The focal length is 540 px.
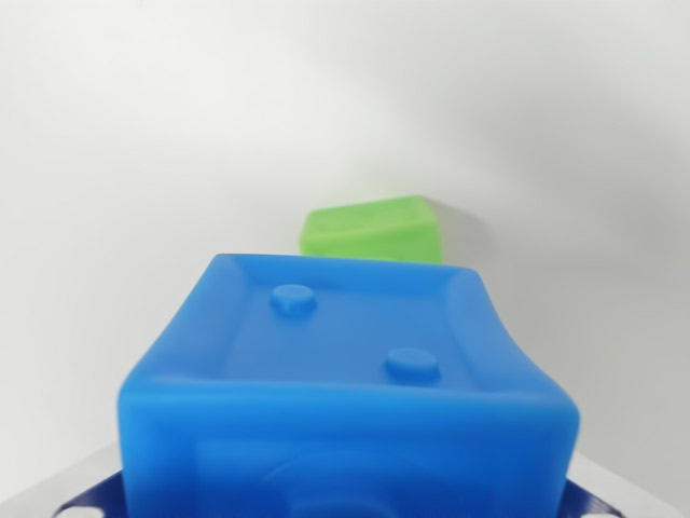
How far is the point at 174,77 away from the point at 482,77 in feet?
0.440

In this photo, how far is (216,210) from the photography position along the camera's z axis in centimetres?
25.6

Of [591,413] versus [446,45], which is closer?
[446,45]

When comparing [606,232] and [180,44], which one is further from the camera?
[606,232]

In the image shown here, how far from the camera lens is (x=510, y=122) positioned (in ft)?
0.801

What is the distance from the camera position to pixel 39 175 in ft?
0.825

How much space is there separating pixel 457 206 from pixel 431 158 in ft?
0.085

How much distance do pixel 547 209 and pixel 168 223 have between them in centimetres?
17.7

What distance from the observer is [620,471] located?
0.297 meters

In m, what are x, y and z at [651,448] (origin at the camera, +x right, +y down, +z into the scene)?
(0.158, 0.100, 0.292)

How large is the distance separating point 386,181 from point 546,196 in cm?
7.4

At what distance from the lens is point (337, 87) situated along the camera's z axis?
240mm

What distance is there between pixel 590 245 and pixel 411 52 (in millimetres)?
123

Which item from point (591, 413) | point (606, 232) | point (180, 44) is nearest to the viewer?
point (180, 44)

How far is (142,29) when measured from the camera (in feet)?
0.765

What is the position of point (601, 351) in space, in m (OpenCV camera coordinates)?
(0.124, 0.045, 0.276)

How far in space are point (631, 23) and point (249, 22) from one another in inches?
6.35

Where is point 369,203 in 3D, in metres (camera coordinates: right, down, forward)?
(0.007, -0.026, 0.248)

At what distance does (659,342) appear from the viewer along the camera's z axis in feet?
0.902

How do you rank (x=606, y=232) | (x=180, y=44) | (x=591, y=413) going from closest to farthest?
1. (x=180, y=44)
2. (x=606, y=232)
3. (x=591, y=413)

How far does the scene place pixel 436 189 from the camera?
0.253m

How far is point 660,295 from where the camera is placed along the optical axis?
26.8 centimetres
